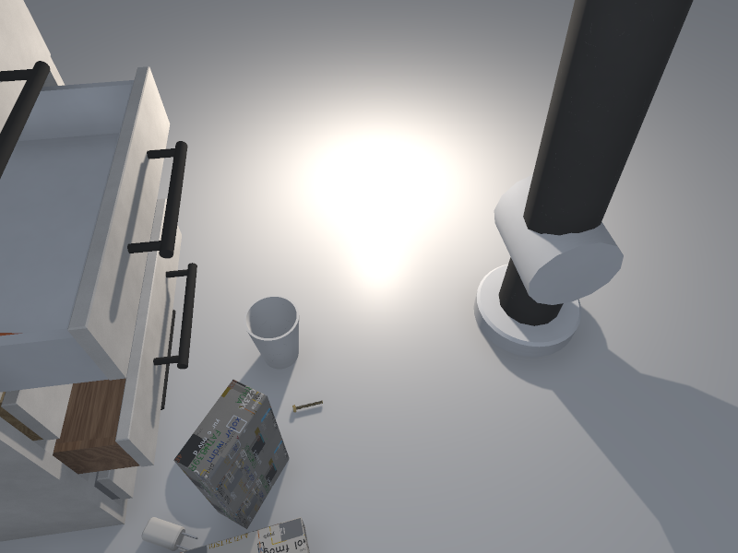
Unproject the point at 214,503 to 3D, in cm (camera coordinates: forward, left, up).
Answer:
(54.7, 16.2, -23.8)

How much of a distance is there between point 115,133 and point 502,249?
567 mm

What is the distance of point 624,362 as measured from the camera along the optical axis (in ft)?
2.317

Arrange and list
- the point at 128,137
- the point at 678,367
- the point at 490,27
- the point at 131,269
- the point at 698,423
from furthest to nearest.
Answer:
the point at 490,27 → the point at 678,367 → the point at 698,423 → the point at 128,137 → the point at 131,269

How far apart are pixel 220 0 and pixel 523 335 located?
1.224 meters

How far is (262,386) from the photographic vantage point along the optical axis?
0.687 metres

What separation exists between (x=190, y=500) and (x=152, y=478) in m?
0.056

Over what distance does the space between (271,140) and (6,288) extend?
64.6 cm

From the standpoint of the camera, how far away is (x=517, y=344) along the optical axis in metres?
0.692

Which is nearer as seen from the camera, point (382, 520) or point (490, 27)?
point (382, 520)

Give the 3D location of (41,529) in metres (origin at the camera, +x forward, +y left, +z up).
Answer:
(0.559, 0.350, -0.271)

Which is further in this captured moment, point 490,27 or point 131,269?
point 490,27

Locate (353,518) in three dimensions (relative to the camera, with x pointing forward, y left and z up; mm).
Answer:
(585, 17, -271)

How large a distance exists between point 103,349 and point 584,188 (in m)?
0.441

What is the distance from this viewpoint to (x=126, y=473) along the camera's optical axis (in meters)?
0.575

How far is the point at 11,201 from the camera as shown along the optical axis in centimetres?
50.3

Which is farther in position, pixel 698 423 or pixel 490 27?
pixel 490 27

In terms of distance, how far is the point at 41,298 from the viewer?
43.1 centimetres

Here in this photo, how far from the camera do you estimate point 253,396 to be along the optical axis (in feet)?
1.617

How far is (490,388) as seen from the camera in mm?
683

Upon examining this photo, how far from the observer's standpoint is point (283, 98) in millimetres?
1102

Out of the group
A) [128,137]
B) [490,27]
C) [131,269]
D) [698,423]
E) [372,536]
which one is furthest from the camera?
[490,27]

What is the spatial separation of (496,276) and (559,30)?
33.22 inches
